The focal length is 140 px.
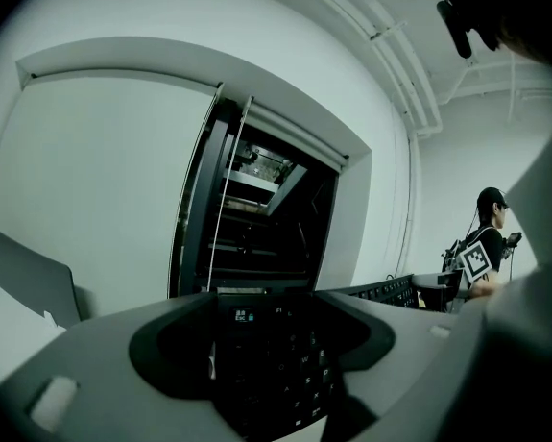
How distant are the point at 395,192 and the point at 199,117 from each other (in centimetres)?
134.5

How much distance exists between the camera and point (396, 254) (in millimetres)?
1140

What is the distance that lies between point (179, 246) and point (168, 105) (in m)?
0.546

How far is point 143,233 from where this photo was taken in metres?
0.378

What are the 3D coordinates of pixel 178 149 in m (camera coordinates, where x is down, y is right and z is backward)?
(-0.250, -0.336, -0.411)

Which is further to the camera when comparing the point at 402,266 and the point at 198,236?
the point at 402,266

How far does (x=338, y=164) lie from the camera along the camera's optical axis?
0.863 metres

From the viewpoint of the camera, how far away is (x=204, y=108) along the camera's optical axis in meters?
0.434

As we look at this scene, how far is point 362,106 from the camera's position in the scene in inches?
26.49

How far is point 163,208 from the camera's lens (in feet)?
1.343

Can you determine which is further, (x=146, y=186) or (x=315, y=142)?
(x=315, y=142)

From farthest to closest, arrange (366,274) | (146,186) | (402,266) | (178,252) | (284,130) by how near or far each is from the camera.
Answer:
(402,266) > (366,274) > (284,130) > (178,252) > (146,186)

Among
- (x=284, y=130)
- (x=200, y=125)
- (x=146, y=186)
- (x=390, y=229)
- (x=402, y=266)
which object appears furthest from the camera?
(x=402, y=266)

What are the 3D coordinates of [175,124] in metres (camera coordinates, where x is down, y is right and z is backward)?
(-0.346, -0.354, -0.392)

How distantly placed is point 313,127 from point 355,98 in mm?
361

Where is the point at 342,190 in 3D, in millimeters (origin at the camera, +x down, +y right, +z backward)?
(-190, 416, -859)

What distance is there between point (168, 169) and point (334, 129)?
0.757 metres

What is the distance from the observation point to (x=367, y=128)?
693 millimetres

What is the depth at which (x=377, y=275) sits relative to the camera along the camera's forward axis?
3.015 feet

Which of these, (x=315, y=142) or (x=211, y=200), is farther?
(x=315, y=142)

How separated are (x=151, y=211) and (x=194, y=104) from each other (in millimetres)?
427

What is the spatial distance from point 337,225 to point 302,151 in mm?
476

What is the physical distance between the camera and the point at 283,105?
1.799 ft
